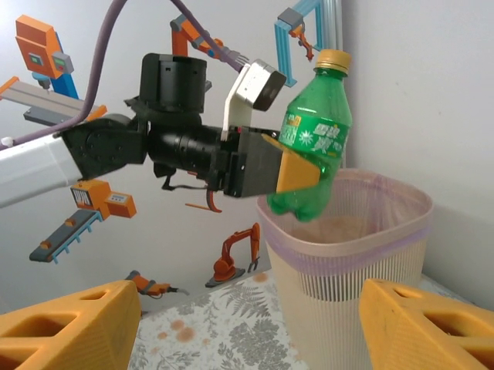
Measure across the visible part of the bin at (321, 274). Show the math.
Actual size ≈ 24.4 cm
Edges: (277, 288), (425, 252)
Size in pixels = √((425 − 277)² + (288 − 252)²) = 152 px
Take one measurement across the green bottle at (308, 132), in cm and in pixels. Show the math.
Actual size ≈ 6.4 cm
Edges: (283, 125), (345, 143)
Size in pixels = √((345 − 283)² + (143 − 125)²) = 65 px
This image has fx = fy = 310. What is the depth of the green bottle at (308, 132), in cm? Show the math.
Distance = focal length × actual size ÷ size in pixels = 310 × 6.4 ÷ 65 = 30.5 cm
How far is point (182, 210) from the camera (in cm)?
77.7
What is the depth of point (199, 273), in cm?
85.0
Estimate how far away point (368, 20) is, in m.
0.756
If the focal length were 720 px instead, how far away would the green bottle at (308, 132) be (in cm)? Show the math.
Distance = focal length × actual size ÷ size in pixels = 720 × 6.4 ÷ 65 = 70.9 cm
